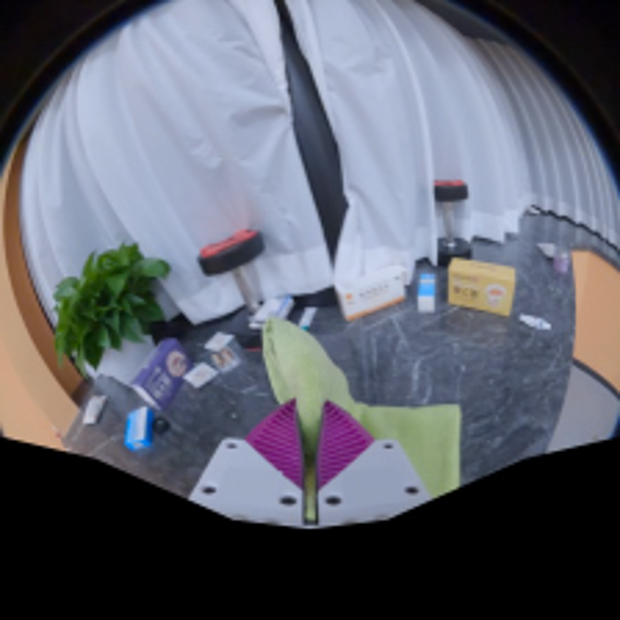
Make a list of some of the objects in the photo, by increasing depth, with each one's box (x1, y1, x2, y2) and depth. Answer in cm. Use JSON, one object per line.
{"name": "blue white small box", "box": [125, 407, 155, 451], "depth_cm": 40.9}
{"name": "yellow box", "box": [448, 257, 515, 316], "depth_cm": 45.2}
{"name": "purple box", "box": [133, 338, 191, 410], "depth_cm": 47.9}
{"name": "red black dumbbell", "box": [199, 230, 266, 349], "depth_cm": 48.0}
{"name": "small white packet", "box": [183, 363, 219, 388], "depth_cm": 55.4}
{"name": "red black dumbbell", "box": [435, 180, 473, 266], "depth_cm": 55.5}
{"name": "blue white small box", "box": [418, 274, 437, 313], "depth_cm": 56.5}
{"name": "white orange box", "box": [335, 266, 407, 321], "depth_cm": 57.6}
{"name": "small white packet", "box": [210, 346, 241, 374], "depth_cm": 58.3}
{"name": "small white packet", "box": [299, 307, 318, 329], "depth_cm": 65.6}
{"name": "small white packet", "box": [205, 332, 232, 354], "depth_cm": 67.8}

